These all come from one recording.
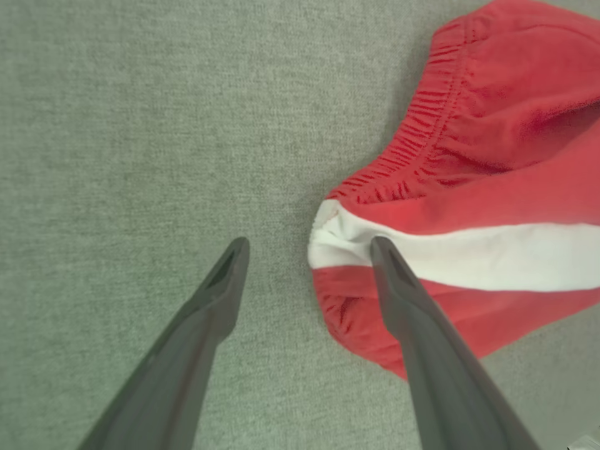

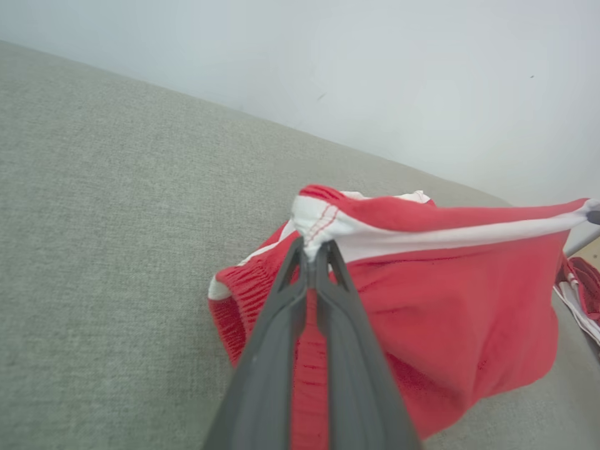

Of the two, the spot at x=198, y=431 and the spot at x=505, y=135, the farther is the spot at x=505, y=135.
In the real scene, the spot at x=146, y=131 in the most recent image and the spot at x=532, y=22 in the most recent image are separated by 65 cm, point to point.
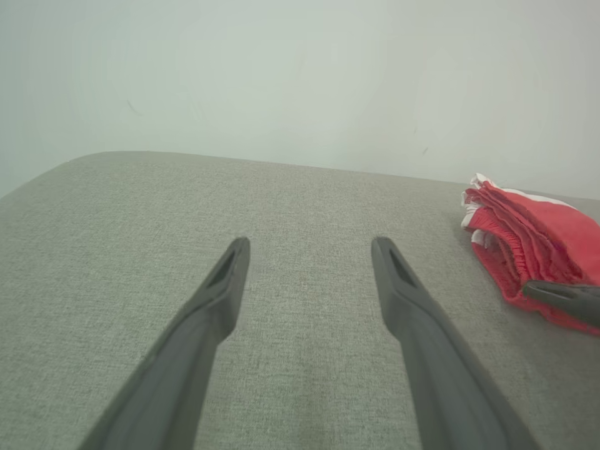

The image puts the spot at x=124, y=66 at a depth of 56 cm.
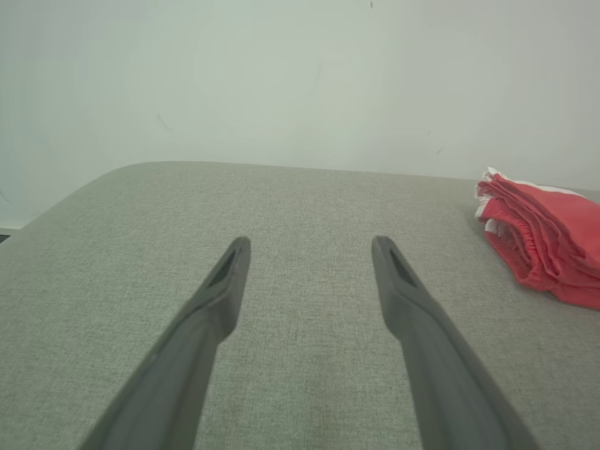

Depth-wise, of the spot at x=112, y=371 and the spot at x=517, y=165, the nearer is the spot at x=112, y=371.
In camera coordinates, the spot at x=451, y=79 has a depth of 58 cm.
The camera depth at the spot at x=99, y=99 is 63 cm.
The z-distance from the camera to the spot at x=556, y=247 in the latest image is 24 cm.
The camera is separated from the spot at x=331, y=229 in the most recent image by 32 cm.
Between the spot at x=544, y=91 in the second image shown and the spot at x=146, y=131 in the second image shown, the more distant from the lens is the spot at x=544, y=91 in the second image shown.
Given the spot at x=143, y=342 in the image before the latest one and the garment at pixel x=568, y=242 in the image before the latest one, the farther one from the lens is the garment at pixel x=568, y=242 in the image before the latest one.
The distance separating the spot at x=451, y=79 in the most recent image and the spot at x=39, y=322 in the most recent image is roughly 70 cm.
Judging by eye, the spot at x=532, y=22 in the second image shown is 51 cm from the camera.
